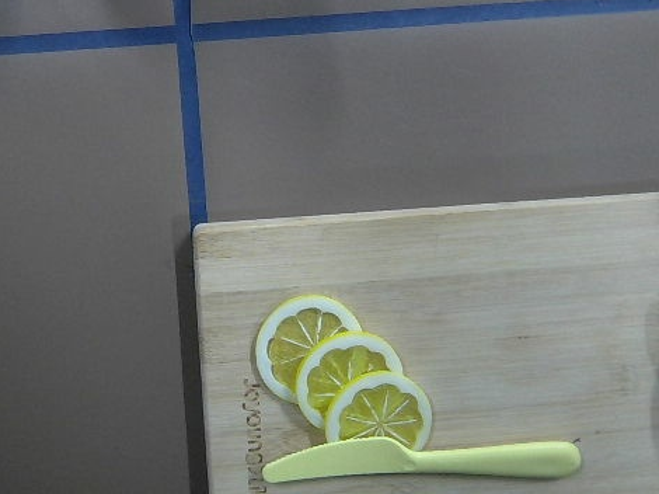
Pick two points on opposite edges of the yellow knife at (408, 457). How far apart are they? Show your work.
True span ~ 16.8 cm
Edges: (275, 460), (579, 455)
Span in pixels = sqrt((579 - 275)**2 + (460 - 455)**2) = 304 px
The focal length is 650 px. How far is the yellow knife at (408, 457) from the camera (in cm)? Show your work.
Depth = focal length * true span / span in pixels = 650 * 16.8 / 304 = 35.9 cm
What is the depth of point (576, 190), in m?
0.371
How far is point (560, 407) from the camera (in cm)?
36.0
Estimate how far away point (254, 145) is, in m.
0.363
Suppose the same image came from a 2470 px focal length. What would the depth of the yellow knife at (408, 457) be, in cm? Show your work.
Depth = focal length * true span / span in pixels = 2470 * 16.8 / 304 = 136.5 cm
